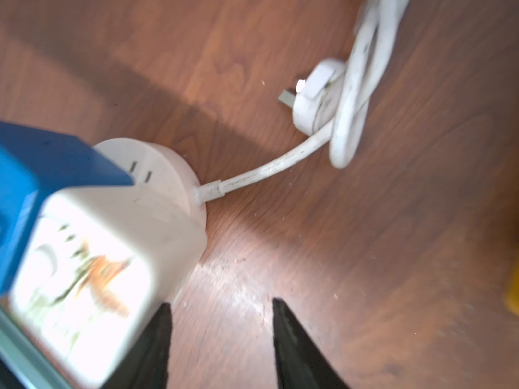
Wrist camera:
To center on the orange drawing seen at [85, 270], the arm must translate left.
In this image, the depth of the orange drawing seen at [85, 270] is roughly 8.2 centimeters.
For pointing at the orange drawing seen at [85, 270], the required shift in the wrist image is up.
